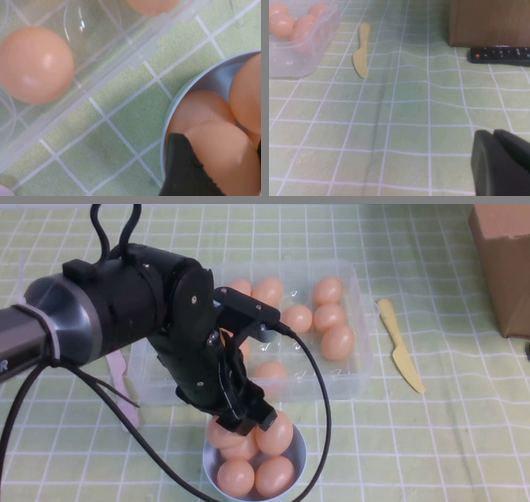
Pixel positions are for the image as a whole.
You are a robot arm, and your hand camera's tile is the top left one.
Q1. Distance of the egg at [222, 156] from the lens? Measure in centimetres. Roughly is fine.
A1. About 11 cm from the camera.

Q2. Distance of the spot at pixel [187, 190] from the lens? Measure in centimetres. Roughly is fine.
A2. About 7 cm from the camera.

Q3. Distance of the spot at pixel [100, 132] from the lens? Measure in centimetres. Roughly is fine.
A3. About 19 cm from the camera.

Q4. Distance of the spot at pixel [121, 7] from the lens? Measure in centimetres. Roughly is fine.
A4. About 17 cm from the camera.

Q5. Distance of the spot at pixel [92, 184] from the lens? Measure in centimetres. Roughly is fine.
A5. About 20 cm from the camera.

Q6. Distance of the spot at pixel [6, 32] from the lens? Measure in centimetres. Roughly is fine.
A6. About 17 cm from the camera.

